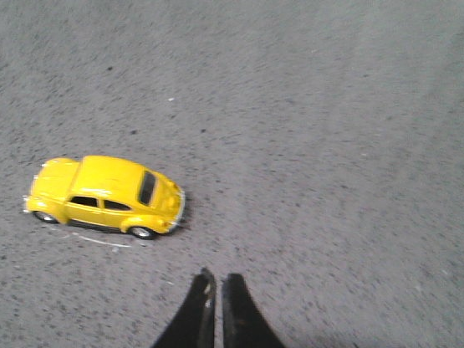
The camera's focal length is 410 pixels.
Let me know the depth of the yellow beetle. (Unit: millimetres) 268
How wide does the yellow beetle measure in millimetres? 49
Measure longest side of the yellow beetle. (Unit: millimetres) 107
